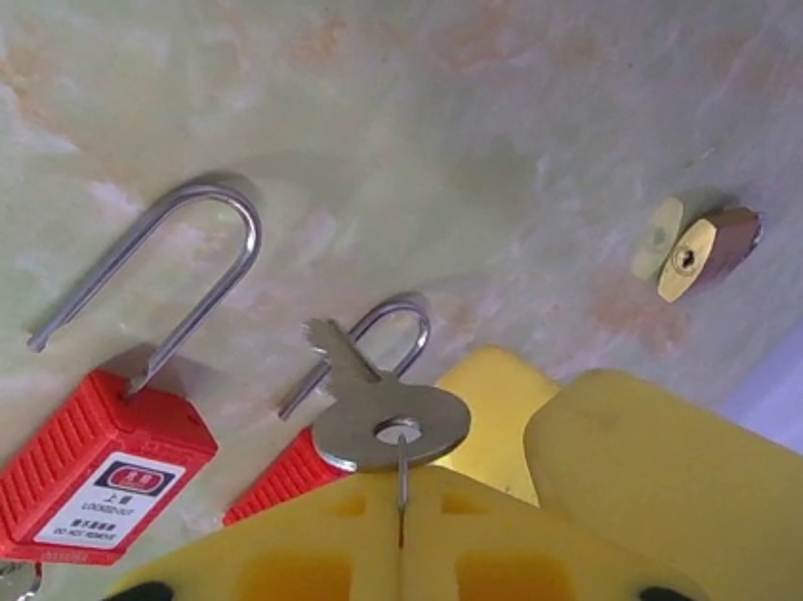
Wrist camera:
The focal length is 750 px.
Pushing the brass padlock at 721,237 rightward: does that bring it nearer the image centre? no
In a horizontally flipped print of this photo, which half, right or left, should you tell a friend to check for the brass padlock? left
Which of the small metal key at 378,413 or the brass padlock could a straight wire from the camera reach only using the longer length? the brass padlock
Should the photographer's focus distance for the small metal key at 378,413 be set nearer or farther compared with that for the brass padlock? nearer
Would the brass padlock have a smaller row number than the small metal key at 378,413 in an image array where row 0 is the top? yes
